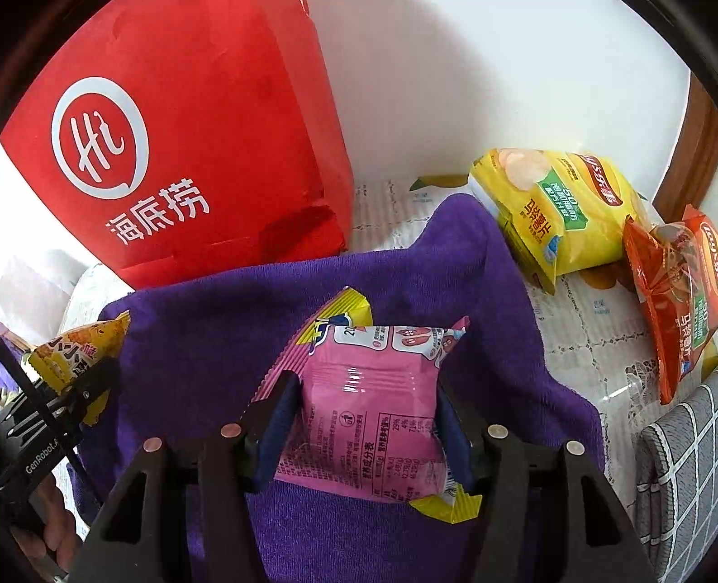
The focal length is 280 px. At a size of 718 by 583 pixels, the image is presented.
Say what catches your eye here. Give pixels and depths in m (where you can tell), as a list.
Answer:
- grey checked cloth (679,472)
- pink snack packet (372,405): 0.089 m
- purple towel (200,314): 0.173 m

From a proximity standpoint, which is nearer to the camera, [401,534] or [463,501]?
[463,501]

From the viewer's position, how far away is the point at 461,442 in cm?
6.7

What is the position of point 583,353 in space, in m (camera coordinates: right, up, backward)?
(0.142, -0.037, -0.130)

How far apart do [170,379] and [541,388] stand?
0.229m

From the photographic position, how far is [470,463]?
0.059 m

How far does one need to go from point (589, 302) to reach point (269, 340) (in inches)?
8.71

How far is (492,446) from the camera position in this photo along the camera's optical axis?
6.2 centimetres

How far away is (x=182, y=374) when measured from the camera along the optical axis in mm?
163

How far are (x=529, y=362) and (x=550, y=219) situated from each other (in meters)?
0.087

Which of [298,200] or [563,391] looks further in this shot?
[298,200]

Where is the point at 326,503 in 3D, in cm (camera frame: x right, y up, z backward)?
(-1.7, -10.7, -11.1)

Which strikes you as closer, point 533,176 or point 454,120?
point 533,176

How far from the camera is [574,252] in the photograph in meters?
0.131

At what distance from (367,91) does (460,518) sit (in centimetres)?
27.4

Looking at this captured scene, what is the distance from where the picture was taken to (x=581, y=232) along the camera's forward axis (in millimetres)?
128

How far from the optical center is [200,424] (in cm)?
14.2

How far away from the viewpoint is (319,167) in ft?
0.423
